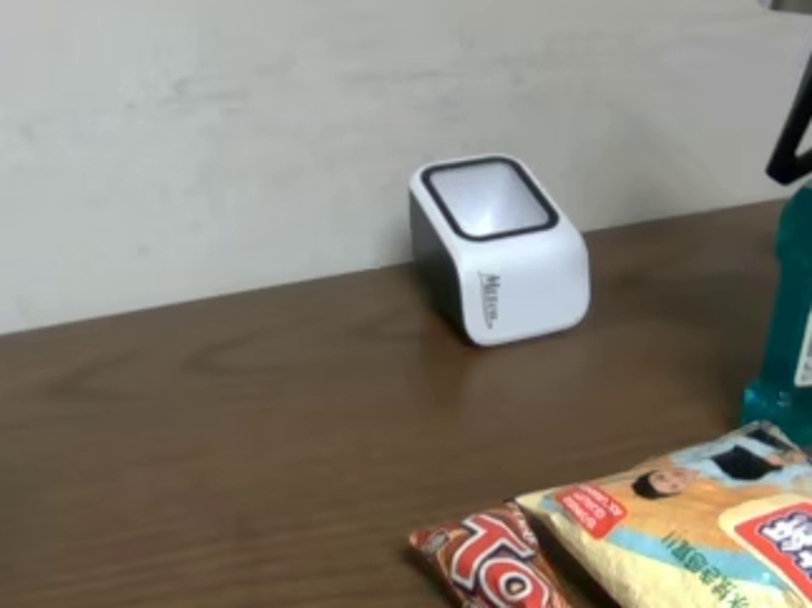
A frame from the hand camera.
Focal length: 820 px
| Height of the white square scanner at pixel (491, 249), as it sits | 3.4 inches |
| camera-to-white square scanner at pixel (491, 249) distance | 19.4 inches |
